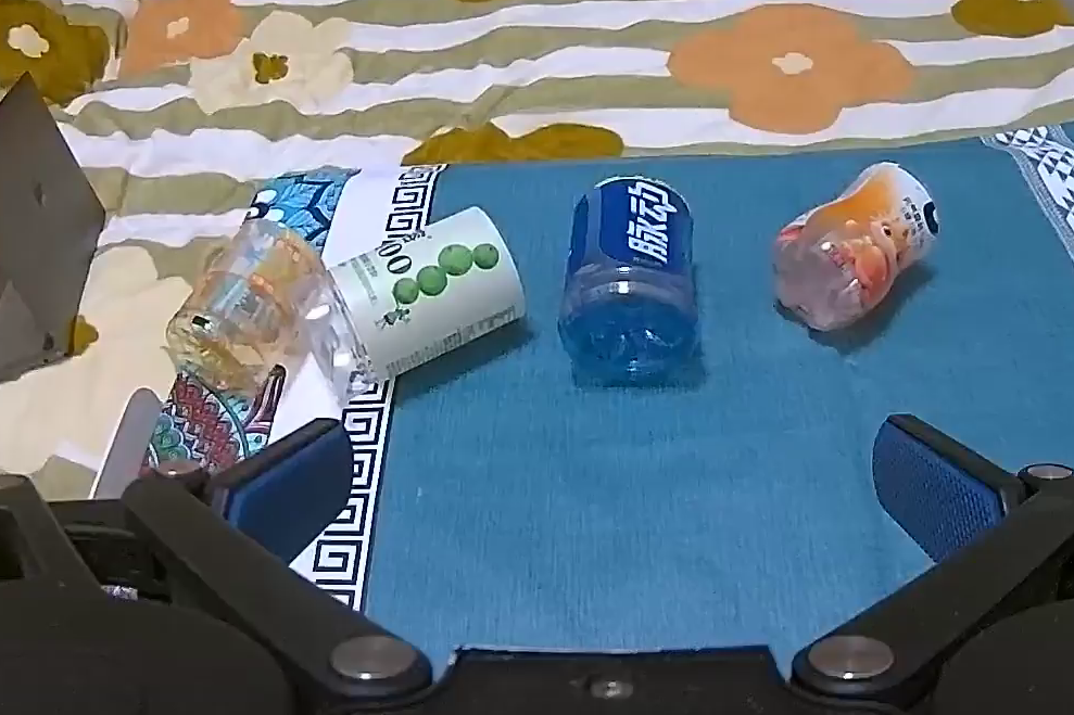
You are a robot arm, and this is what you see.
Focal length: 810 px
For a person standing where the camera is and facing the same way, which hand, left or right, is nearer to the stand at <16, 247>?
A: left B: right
A

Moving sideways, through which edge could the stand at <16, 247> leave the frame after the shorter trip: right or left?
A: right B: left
B

